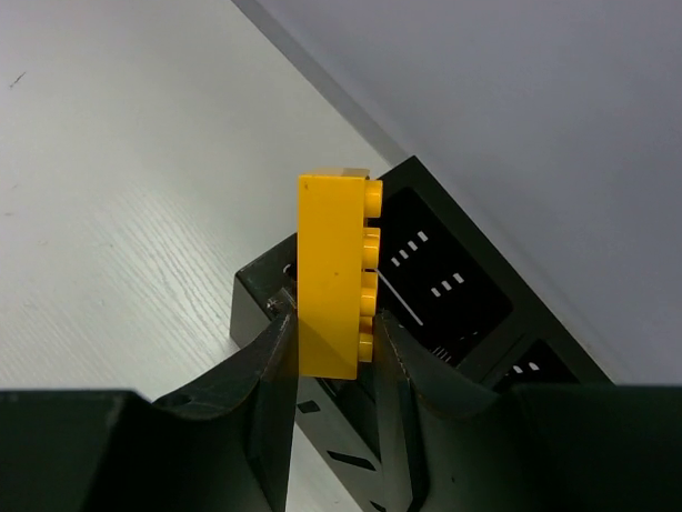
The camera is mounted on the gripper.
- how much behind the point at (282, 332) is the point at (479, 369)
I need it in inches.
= 2.6
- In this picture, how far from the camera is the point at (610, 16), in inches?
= 8.9
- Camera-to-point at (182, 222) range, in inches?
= 12.0
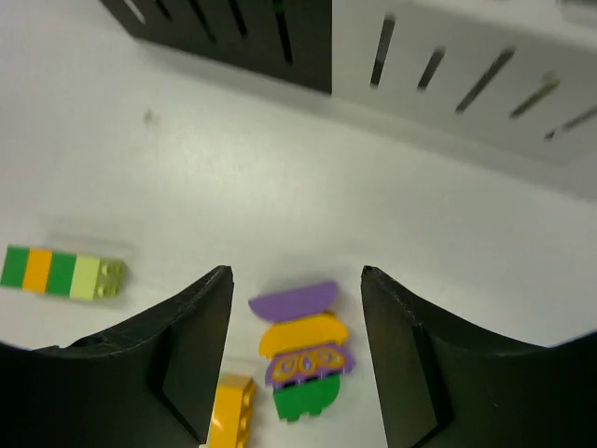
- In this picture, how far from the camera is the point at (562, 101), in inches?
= 8.1
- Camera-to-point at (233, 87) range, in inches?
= 12.2
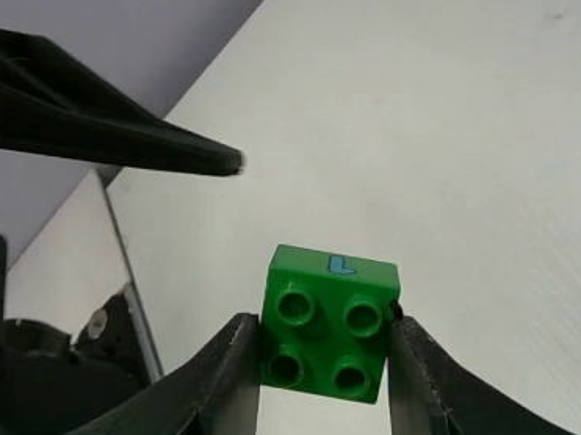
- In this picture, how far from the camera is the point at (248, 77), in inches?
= 23.9
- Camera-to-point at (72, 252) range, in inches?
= 27.8
